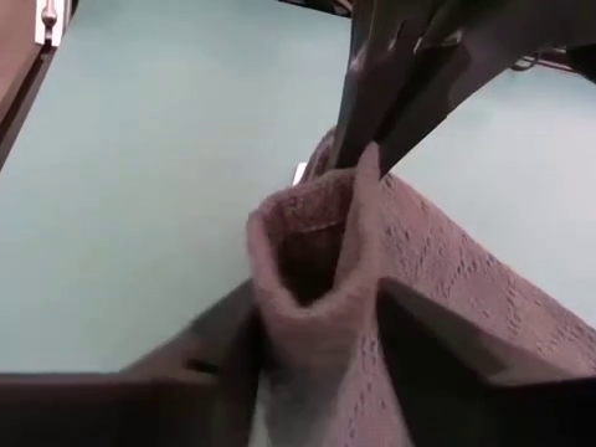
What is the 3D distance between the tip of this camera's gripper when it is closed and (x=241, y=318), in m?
0.04

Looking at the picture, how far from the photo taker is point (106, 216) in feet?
0.82

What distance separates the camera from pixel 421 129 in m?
0.14

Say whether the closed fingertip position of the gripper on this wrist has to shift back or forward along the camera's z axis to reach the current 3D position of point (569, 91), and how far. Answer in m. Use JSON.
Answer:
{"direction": "forward", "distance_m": 0.406}

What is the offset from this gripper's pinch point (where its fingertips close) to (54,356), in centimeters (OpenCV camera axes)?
(-12.7, 4.8, 8.3)

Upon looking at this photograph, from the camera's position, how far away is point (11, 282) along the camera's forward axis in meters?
0.21

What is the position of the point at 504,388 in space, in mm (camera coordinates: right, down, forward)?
(28, 22, 55)

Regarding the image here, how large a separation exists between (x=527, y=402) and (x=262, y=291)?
0.174ft

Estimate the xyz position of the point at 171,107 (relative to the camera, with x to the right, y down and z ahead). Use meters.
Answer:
(-0.103, -0.094, 0.319)

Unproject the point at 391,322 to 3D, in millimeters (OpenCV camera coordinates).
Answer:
(21, 22, 90)

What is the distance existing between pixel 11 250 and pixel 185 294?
0.10 metres

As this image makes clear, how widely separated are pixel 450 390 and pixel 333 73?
0.38 meters

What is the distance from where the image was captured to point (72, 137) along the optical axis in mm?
278

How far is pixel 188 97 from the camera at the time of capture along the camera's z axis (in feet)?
1.08

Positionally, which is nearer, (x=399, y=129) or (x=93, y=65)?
(x=399, y=129)

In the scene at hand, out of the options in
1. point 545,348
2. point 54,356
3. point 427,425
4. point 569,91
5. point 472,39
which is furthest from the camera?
point 569,91

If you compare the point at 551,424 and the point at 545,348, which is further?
the point at 545,348

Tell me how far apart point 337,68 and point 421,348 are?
0.37m

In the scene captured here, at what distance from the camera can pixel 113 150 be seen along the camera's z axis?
0.926 ft

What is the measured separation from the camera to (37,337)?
19.5 centimetres

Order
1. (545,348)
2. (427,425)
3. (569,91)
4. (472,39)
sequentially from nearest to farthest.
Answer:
(427,425) < (472,39) < (545,348) < (569,91)

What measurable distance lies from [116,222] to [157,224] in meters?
0.03

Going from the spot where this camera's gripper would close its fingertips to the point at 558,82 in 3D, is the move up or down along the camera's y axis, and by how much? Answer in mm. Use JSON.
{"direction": "up", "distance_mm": 200}

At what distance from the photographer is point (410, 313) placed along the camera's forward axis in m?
0.08

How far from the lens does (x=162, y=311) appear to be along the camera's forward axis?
223 mm

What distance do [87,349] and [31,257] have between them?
0.216ft

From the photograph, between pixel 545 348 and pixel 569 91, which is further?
pixel 569 91
